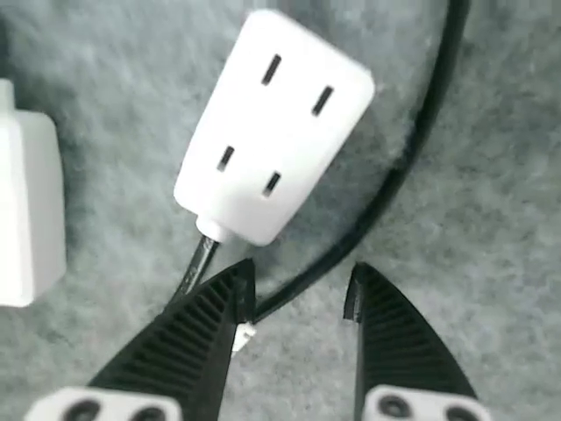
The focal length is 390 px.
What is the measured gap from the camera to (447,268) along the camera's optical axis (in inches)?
4.67

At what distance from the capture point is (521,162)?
106 millimetres

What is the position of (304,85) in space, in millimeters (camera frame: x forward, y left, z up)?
(81, -3, 26)

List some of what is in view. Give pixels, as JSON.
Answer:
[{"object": "black cord", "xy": [394, 175]}]

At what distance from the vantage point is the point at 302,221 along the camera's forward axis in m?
0.114

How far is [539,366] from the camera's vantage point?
131 millimetres

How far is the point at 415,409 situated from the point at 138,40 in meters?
0.101

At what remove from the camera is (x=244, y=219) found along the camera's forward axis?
0.096 m

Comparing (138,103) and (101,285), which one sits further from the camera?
(101,285)

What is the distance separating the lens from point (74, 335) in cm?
13.3

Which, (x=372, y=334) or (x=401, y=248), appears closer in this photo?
(x=372, y=334)

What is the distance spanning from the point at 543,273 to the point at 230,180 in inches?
3.81

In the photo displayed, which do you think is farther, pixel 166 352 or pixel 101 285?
pixel 101 285

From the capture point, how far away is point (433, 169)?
108mm

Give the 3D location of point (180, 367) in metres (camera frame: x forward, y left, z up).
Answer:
(0.084, 0.023, -0.033)

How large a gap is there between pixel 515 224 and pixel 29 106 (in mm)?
137

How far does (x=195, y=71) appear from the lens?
10.0 centimetres

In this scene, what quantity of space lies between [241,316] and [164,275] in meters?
0.030
